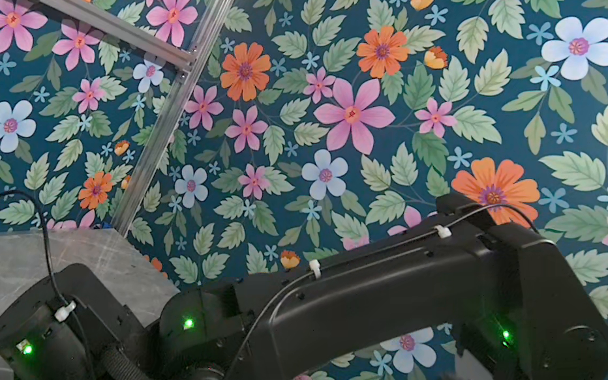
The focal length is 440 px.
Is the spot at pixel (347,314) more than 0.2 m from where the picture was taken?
Yes.
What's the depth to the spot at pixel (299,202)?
Roughly 0.87 m.
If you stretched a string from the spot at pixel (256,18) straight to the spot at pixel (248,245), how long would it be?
Roughly 0.45 m.
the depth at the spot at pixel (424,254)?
Roughly 0.32 m.
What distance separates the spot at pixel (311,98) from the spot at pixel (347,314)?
Roughly 0.61 m.
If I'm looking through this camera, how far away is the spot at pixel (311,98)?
Roughly 0.87 m.
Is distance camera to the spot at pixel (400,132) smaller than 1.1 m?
Yes.
